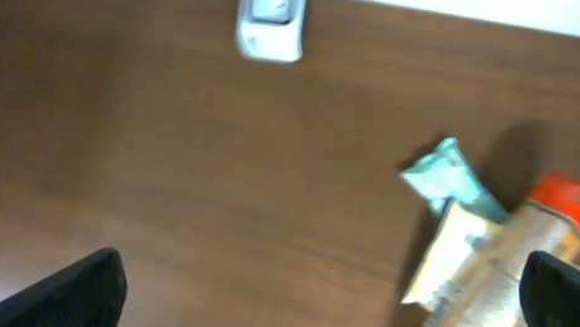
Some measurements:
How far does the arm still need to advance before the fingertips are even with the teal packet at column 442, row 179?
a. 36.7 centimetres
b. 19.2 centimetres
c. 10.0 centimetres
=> a.
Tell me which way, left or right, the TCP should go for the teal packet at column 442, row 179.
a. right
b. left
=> a.
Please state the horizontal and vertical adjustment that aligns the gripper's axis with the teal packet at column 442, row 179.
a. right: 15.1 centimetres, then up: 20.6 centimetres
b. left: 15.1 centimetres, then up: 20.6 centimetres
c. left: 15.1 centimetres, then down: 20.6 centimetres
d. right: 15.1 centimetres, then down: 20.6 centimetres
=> d.
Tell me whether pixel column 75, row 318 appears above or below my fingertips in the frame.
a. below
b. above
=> a.
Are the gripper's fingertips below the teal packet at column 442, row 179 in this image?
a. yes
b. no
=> a.
